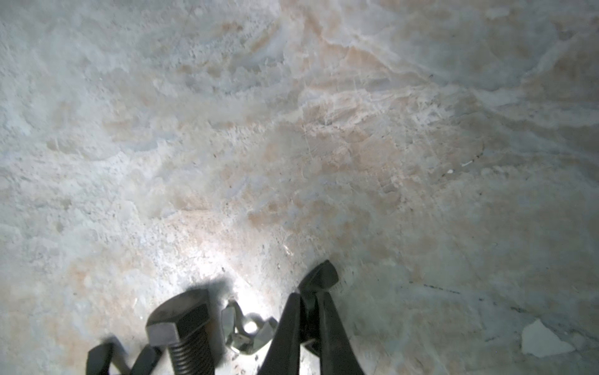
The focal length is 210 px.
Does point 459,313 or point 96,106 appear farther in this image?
point 96,106

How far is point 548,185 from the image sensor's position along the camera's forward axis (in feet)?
0.322

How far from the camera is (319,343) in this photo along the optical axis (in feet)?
0.275

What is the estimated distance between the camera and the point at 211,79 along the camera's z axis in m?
0.117

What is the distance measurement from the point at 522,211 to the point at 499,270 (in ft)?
0.092

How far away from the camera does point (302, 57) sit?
0.112 metres

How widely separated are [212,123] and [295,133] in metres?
0.046

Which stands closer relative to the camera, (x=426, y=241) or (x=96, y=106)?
(x=426, y=241)

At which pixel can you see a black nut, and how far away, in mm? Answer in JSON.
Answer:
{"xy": [318, 275], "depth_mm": 101}

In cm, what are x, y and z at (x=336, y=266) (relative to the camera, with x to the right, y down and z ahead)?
(1.7, 3.7, 10.5)

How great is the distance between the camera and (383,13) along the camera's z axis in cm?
11.0

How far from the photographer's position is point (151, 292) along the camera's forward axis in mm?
113

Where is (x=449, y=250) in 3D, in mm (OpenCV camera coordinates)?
(71, 29, 101)

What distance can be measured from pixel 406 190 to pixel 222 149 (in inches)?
3.82

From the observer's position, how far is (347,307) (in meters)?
0.104

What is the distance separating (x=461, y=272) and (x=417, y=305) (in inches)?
1.00

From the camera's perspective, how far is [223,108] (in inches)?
4.52
